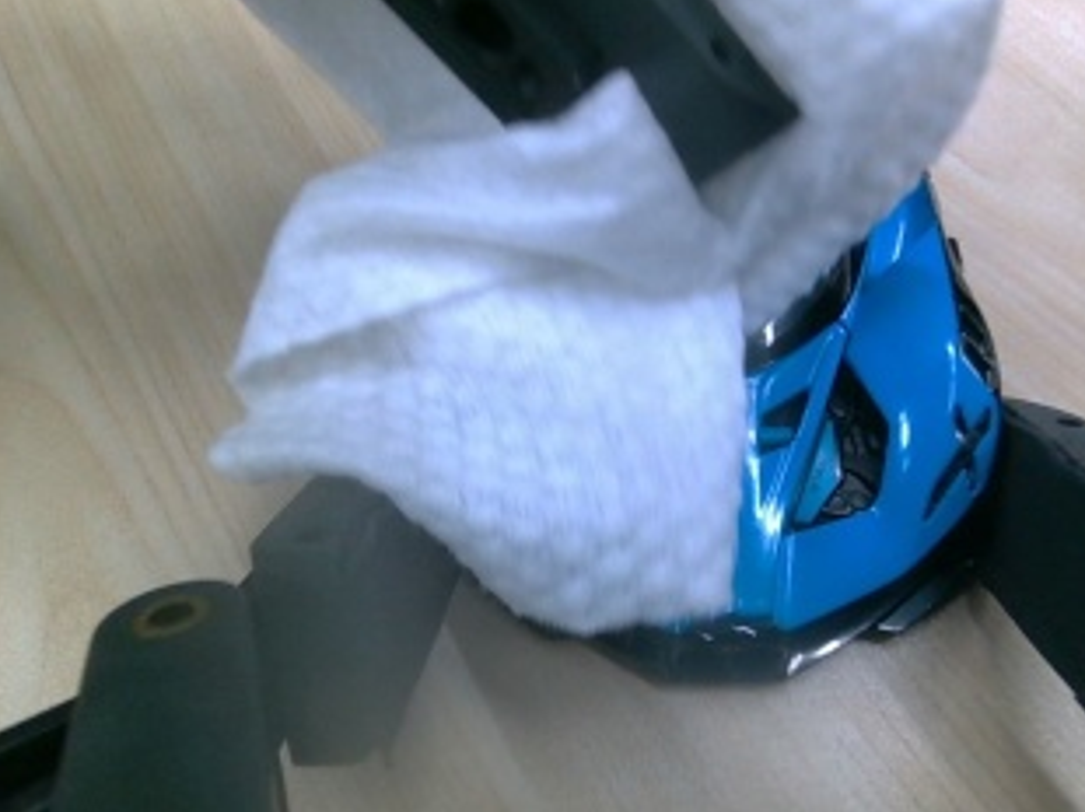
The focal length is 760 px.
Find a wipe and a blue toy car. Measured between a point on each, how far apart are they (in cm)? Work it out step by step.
Wipe: at (512, 295), depth ≈ 7.1 cm
Blue toy car: at (869, 365), depth ≈ 9.5 cm
Offset in the image plane ≈ 4.0 cm
Depth offset = 9.5 − 7.1 = 2.4 cm
Total distance = √(offset in the image plane² + depth offset²) = √(4.0² + 2.4²) = 4.7 cm
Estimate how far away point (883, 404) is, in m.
0.092
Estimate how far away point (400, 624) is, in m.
0.074
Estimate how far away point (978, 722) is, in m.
0.094
